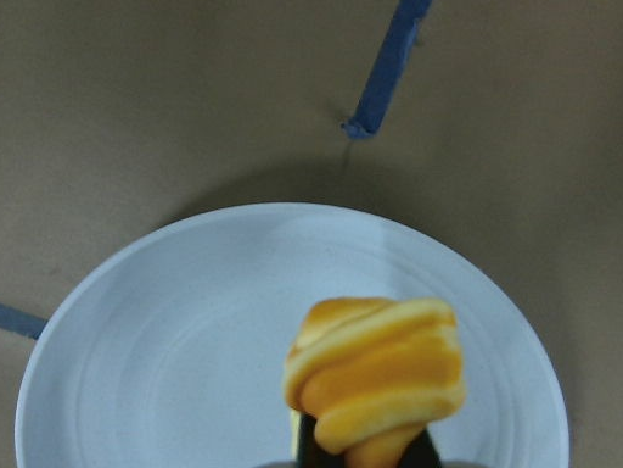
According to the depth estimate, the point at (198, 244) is eight inches from the camera.
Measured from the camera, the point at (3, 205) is eight inches away.
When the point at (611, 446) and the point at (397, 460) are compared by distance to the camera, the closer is the point at (397, 460).
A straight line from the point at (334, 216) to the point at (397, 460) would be three inches long.
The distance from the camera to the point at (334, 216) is eight inches.
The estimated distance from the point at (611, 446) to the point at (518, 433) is two inches.
